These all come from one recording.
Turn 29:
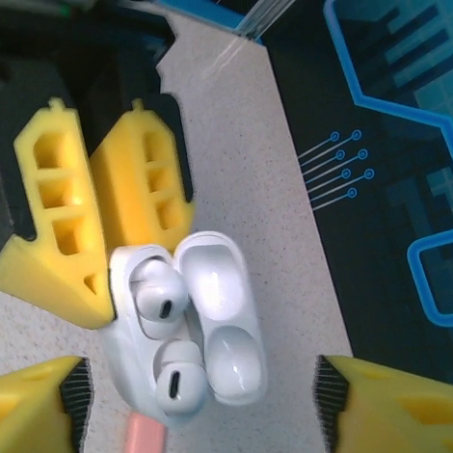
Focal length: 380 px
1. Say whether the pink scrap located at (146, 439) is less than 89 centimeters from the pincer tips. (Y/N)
Y
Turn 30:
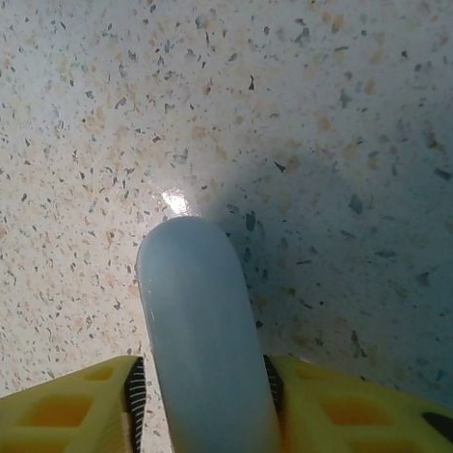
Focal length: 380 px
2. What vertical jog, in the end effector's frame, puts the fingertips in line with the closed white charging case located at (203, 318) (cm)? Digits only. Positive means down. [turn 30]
-2.6
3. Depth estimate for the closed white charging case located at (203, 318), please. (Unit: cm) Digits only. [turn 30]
7.1
